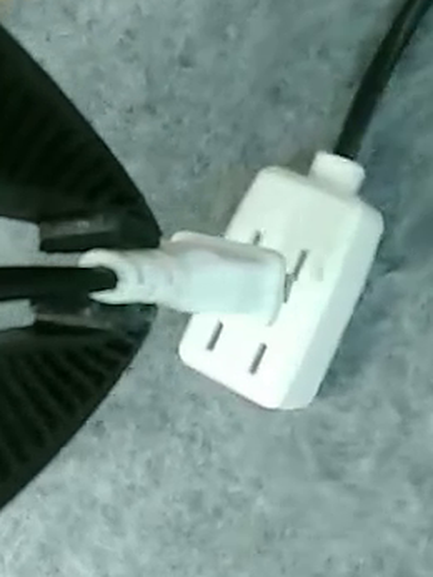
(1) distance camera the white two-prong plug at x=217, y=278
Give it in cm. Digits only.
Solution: 13
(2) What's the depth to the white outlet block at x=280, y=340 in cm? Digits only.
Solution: 16
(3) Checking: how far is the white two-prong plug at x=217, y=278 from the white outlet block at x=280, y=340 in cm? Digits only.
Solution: 3
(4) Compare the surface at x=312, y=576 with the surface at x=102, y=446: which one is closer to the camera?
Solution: surface at x=312, y=576
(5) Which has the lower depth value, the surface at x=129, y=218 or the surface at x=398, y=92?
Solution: surface at x=129, y=218
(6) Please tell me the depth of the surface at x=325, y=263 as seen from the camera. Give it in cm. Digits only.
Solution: 16
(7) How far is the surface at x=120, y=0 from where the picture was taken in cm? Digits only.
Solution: 21
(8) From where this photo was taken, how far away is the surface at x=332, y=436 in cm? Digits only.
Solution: 17
